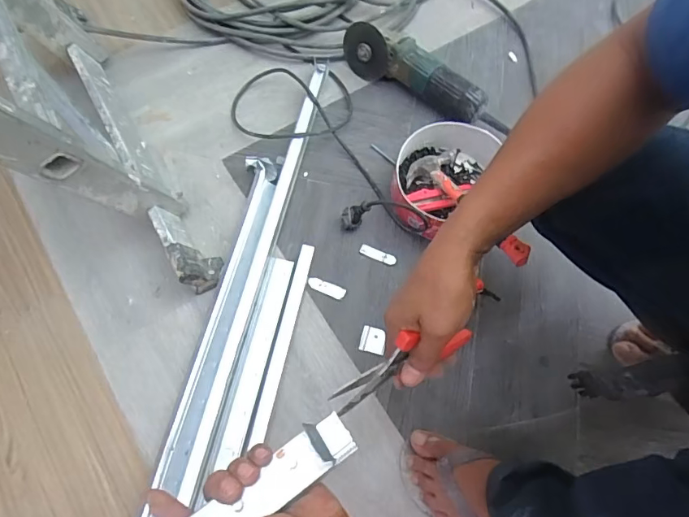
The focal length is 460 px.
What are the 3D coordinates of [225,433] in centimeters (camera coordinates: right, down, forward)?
(-15.7, 23.1, 60.7)

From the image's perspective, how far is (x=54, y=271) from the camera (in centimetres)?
69.4

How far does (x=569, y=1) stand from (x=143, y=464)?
1.118m

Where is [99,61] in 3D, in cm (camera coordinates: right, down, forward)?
(-42.1, -33.9, 78.7)

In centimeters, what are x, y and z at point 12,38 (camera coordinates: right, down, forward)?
(-40.2, -26.6, 55.4)

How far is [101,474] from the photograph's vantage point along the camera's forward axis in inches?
23.63

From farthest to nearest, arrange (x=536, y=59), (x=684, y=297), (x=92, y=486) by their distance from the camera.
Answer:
(x=536, y=59), (x=92, y=486), (x=684, y=297)

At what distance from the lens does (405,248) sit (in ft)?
2.356

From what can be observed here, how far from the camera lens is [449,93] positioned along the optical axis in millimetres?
764

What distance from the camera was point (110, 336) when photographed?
668 millimetres

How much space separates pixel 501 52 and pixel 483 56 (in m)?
0.040

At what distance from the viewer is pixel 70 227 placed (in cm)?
71.0

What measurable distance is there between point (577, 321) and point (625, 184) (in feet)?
0.951

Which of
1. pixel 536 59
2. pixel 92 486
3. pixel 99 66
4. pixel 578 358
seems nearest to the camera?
pixel 92 486

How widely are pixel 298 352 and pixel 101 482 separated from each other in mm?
303

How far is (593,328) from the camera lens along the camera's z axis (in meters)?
0.697

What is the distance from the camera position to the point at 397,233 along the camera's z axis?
2.374 feet

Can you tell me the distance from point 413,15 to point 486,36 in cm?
14.8

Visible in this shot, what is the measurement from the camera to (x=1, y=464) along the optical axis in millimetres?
601

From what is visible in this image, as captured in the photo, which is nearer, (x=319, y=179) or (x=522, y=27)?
(x=319, y=179)

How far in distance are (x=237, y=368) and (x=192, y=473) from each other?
5.46 inches

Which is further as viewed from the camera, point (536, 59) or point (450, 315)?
point (536, 59)

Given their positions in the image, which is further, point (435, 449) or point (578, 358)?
point (578, 358)
